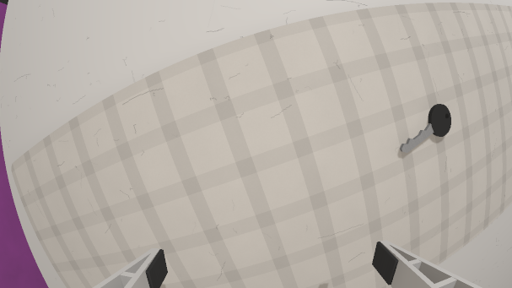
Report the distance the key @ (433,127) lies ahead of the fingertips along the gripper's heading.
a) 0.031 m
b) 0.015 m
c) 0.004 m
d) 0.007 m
a) 0.031 m
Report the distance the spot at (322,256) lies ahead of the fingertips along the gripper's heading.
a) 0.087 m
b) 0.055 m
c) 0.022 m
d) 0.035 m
d) 0.035 m
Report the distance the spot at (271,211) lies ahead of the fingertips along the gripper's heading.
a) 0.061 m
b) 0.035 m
b) 0.035 m
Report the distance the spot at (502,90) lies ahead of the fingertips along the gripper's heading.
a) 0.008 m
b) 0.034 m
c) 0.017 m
b) 0.034 m
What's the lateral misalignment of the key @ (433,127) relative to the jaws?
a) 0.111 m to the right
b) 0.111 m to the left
a) 0.111 m to the right
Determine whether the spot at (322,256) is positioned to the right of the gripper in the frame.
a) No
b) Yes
b) Yes
